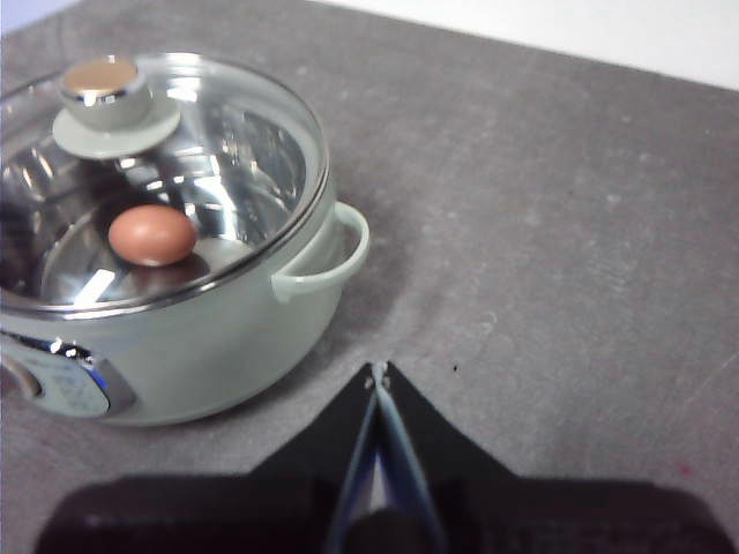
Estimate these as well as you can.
> Can you tell how far the egg at (152, 234) is from the camera?
358 millimetres.
> Estimate the distance from the camera to the spot at pixel (336, 345).
398 millimetres.
> How far is the egg at (152, 234) to the spot at pixel (99, 322)?
122 millimetres.
> The spot at pixel (554, 68) vs the spot at pixel (612, 281): is the first one farther from the camera?
Yes.
> Depth to the spot at pixel (470, 255), please.
458 millimetres.
> Give me the difference in range between the spot at pixel (338, 279) and the spot at pixel (99, 322), the first being farther.
40 millimetres.
